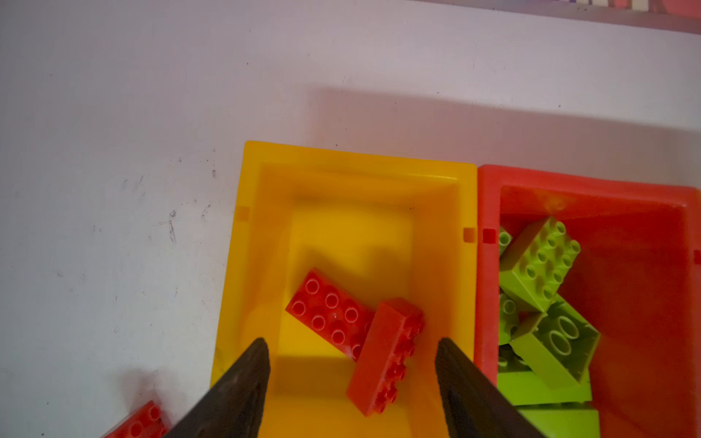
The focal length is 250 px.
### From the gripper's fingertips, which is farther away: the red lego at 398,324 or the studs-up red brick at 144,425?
studs-up red brick

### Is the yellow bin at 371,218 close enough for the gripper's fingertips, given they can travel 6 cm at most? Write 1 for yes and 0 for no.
0

